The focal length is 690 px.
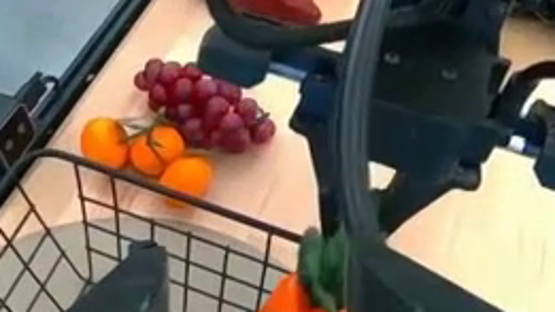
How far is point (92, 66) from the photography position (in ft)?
2.06

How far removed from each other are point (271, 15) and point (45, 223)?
299 millimetres

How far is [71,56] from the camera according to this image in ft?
5.41

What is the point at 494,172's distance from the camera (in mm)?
586

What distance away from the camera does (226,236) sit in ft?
1.75

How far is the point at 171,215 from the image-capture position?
0.54m

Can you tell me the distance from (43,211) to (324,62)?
12.55 inches

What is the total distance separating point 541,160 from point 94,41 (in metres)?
0.47

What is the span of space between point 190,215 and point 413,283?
45.9 cm

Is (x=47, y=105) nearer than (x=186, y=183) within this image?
No

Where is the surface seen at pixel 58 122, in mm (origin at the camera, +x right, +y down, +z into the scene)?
(-196, -30, 589)

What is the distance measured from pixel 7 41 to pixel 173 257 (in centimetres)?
134.0

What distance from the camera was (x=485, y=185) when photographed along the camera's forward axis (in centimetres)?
57.7

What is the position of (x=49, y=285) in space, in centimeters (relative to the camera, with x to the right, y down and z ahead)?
(-17.1, 9.7, 49.5)

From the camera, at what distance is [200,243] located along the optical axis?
1.727 ft

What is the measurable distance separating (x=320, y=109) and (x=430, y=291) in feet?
0.74

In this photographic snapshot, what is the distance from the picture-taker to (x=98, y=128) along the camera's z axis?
540 millimetres

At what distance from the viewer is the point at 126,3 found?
26.66 inches

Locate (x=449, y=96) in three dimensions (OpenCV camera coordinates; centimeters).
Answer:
(5.8, -2.1, 24.5)
